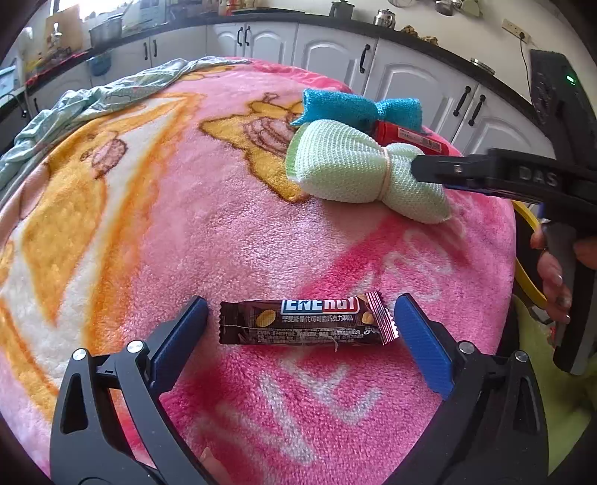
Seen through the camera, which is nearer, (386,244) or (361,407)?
(361,407)

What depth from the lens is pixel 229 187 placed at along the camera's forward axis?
16.1 centimetres

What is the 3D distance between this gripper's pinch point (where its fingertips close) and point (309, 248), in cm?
3.0

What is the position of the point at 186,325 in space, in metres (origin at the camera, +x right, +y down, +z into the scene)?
(-0.047, 0.037, 0.085)

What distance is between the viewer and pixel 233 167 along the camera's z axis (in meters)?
0.175

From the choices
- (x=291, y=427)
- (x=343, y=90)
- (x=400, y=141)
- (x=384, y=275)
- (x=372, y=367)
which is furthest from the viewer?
(x=343, y=90)

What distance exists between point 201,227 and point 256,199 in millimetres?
43

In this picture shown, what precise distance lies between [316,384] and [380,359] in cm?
3.6

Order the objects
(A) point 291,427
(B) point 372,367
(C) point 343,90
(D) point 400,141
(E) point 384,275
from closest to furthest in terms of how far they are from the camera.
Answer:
(A) point 291,427 < (B) point 372,367 < (E) point 384,275 < (D) point 400,141 < (C) point 343,90

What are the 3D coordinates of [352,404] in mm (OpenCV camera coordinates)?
(26, 80, 86)

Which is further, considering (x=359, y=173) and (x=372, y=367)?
(x=359, y=173)

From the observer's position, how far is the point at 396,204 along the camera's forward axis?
0.156 m

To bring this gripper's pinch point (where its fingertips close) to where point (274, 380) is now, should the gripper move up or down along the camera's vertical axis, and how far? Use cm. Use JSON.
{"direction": "down", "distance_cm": 3.1}

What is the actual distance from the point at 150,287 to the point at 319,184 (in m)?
0.120

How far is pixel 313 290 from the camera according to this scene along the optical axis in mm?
122

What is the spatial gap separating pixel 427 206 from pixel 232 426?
179mm

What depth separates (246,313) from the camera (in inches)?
3.87

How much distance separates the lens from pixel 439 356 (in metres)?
0.061

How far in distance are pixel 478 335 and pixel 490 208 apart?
166 millimetres

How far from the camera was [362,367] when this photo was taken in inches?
3.88

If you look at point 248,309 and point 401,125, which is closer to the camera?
point 248,309

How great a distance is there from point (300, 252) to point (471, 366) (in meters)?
0.107

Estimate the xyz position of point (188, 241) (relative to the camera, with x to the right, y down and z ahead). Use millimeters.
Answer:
(-67, 3, 129)

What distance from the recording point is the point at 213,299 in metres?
0.111

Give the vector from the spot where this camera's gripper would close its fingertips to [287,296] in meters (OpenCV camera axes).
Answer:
(-0.006, -0.004, -0.012)

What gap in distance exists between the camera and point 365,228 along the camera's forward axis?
0.155 metres

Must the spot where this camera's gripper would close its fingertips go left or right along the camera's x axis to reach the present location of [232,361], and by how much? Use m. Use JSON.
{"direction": "left", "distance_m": 0.031}
